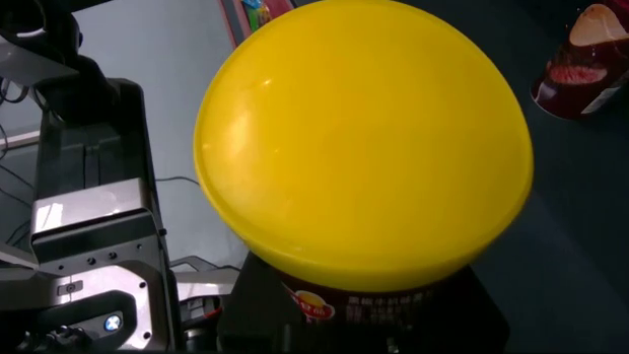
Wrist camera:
Input: The spot at pixel x=156, y=239 and the spot at pixel x=605, y=299: which is further from the camera?
Output: the spot at pixel x=156, y=239
Input: The spot at pixel x=585, y=339 and the spot at pixel x=108, y=169: which is further from the camera?
Output: the spot at pixel x=108, y=169
Input: please estimate depth for the spot at pixel x=47, y=184
Output: 46cm
Input: Please give distance of the spot at pixel x=156, y=239 from the spot at pixel x=99, y=82.
Output: 24cm
Input: Guess how far the spot at pixel x=99, y=82 is from the lens.
Output: 48cm
Input: distance camera the spot at pixel x=83, y=178
Output: 47cm
Input: If you measured straight from the spot at pixel x=108, y=169 to the spot at pixel x=585, y=339 with a ruler, what would you get?
Output: 56cm
